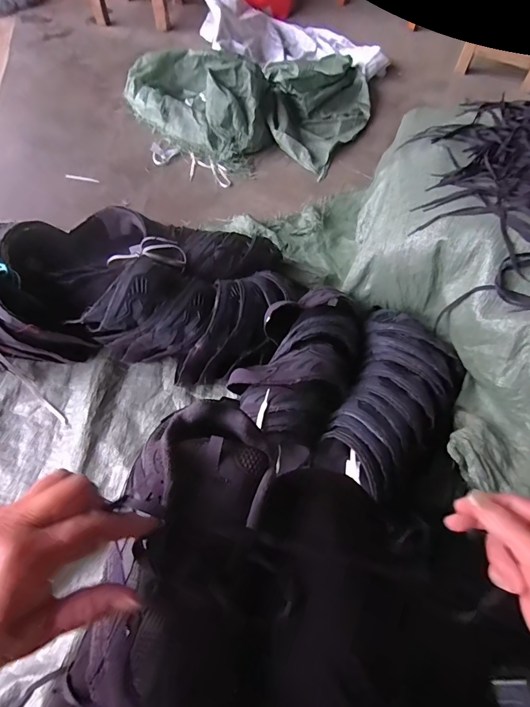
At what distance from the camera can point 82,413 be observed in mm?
803

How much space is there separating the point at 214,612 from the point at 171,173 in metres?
1.219

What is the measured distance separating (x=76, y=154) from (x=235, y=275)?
1.093 m

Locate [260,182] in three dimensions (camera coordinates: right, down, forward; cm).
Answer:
(-1.3, -51.6, 121.2)

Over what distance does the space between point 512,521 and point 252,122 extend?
123.0 cm

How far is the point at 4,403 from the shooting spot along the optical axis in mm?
830

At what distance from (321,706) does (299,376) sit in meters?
0.441

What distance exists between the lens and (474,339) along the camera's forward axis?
2.234 ft

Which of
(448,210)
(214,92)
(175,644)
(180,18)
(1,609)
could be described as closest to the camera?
(1,609)

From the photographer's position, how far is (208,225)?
3.607 feet

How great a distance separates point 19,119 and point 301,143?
992 mm

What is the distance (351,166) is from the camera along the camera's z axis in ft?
4.136

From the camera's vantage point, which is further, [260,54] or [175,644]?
[260,54]

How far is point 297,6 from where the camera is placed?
180.1 centimetres

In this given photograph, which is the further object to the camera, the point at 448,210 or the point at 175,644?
the point at 448,210

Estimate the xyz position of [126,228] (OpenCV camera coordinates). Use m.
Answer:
(-0.314, -0.285, 0.916)

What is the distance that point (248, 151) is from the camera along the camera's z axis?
1230mm

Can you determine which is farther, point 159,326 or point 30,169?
point 30,169

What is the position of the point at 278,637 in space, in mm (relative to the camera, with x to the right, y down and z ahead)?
(11, 218, 308)

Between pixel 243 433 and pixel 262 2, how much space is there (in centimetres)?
208.8

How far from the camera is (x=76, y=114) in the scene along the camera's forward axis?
153.7 centimetres

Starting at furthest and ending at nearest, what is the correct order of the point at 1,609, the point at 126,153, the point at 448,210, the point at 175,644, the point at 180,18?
1. the point at 180,18
2. the point at 126,153
3. the point at 448,210
4. the point at 175,644
5. the point at 1,609

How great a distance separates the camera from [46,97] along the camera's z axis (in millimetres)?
1484
